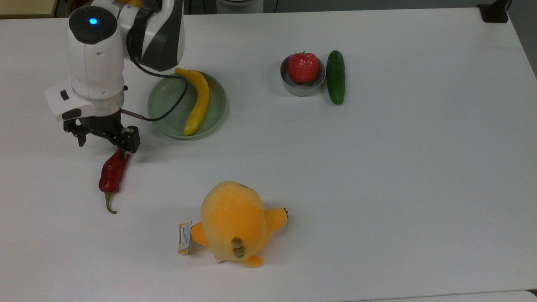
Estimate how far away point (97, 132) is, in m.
0.771
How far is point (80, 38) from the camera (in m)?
0.556
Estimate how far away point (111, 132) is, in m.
0.763
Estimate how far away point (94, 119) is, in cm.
69.7
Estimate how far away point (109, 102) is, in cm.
66.4
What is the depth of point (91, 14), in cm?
57.1
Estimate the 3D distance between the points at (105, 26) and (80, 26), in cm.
3.4
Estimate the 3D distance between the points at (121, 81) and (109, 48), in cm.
9.5
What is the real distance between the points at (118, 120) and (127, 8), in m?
0.213
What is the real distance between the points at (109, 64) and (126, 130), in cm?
19.6
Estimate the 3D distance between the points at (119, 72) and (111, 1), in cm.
12.9
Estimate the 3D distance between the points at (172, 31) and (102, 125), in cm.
22.5
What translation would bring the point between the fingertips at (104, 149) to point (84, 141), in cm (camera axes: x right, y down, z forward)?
-3.8, -1.9, -1.4
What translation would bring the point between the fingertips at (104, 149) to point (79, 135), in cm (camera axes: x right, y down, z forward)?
-3.1, -3.1, -4.8
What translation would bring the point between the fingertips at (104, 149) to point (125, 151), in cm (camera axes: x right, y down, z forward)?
5.9, 0.3, -3.2
